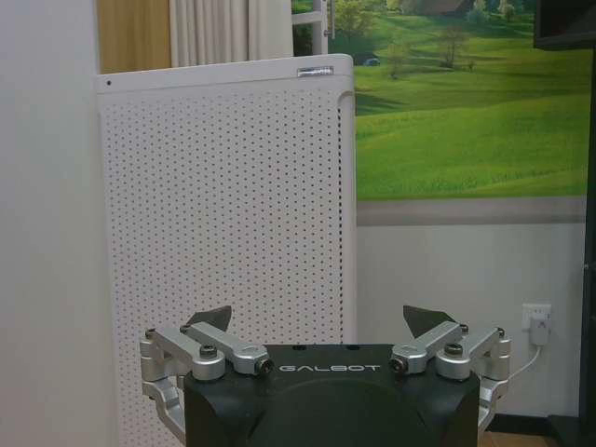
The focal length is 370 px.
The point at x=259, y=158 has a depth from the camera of 73.0 cm.
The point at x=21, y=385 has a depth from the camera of 93.7 cm.
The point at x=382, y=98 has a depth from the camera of 118.9 cm.
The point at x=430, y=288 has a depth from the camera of 121.4 cm.
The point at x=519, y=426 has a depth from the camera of 119.2 cm.
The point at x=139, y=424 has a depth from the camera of 82.7 cm.
